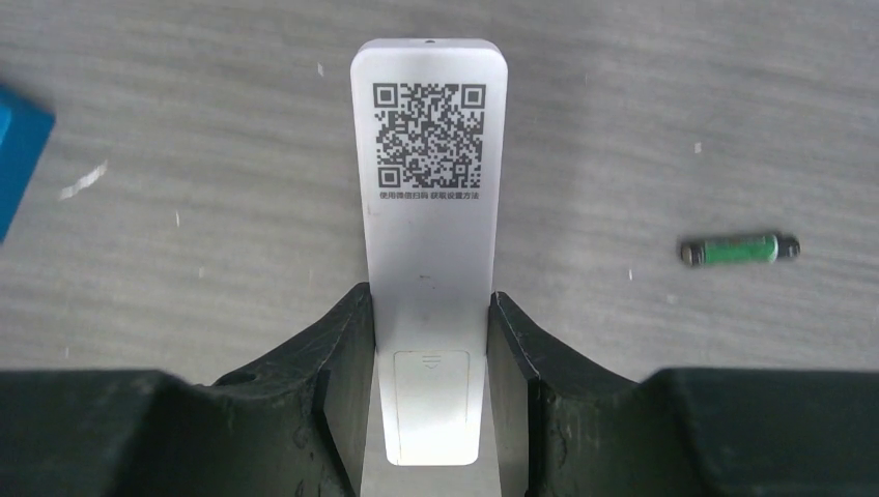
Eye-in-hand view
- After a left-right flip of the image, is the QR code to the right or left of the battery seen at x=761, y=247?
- Right.
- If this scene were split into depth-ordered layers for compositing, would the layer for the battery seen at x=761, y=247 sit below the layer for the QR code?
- Yes.
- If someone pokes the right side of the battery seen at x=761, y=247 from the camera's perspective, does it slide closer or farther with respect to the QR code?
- Closer.
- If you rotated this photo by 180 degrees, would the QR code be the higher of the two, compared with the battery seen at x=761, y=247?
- No.
